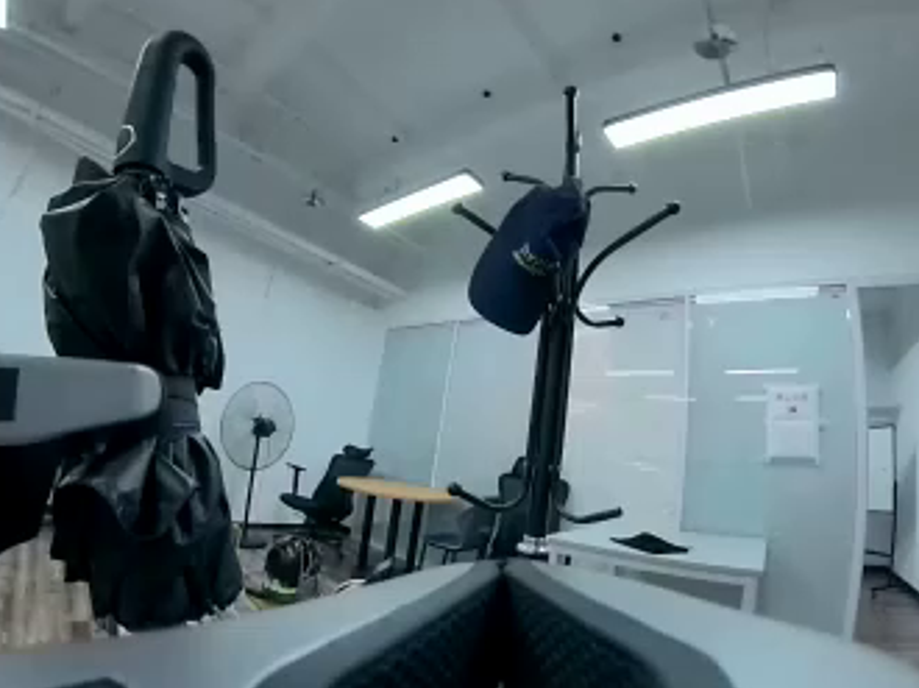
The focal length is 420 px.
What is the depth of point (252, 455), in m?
3.361
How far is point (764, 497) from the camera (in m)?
2.281
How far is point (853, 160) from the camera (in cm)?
236.1
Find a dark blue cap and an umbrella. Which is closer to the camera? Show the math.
Dark blue cap: pixel (541, 232), depth ≈ 57.7 cm
Umbrella: pixel (140, 508), depth ≈ 12.9 cm
Depths: 12.9 < 57.7
Answer: umbrella
